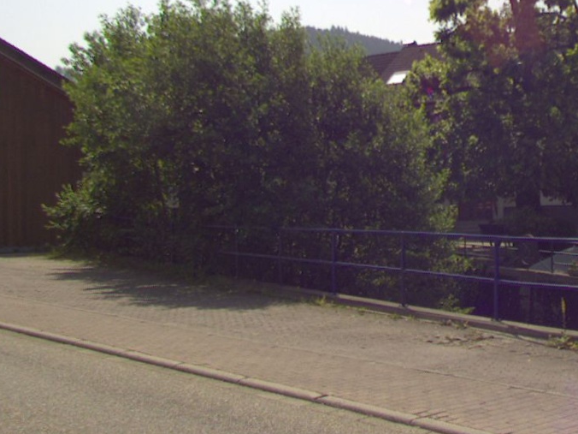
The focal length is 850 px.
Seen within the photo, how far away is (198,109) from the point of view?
16542 mm

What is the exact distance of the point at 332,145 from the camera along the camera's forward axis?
16.2m

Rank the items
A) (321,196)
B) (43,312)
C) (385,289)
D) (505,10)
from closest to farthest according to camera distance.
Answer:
(43,312) < (321,196) < (385,289) < (505,10)

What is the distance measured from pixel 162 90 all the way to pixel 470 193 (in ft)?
53.7

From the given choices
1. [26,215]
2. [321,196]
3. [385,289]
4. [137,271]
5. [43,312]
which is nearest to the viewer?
[43,312]

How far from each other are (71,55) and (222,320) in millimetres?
26792

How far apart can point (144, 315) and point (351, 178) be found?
197 inches

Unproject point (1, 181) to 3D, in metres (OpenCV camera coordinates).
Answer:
(-9.87, -1.26, 32.38)

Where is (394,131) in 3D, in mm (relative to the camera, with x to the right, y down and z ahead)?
(2253, -1763, 18020)

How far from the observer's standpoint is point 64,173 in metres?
33.2

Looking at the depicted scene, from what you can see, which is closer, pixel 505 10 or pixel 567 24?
pixel 567 24

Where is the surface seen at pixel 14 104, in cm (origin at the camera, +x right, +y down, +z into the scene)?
(-954, -396, 3253)

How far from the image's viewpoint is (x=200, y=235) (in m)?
18.8

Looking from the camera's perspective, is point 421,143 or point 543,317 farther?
point 543,317

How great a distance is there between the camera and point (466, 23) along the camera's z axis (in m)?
32.1

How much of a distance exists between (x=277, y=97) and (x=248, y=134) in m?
1.24

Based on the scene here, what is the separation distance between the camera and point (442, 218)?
60.9 feet

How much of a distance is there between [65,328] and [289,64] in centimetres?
764

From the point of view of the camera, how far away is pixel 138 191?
23044 mm

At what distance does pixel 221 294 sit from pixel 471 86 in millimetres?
24855

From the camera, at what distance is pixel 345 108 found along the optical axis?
669 inches

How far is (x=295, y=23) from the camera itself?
56.5ft

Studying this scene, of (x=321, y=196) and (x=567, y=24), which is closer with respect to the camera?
(x=321, y=196)
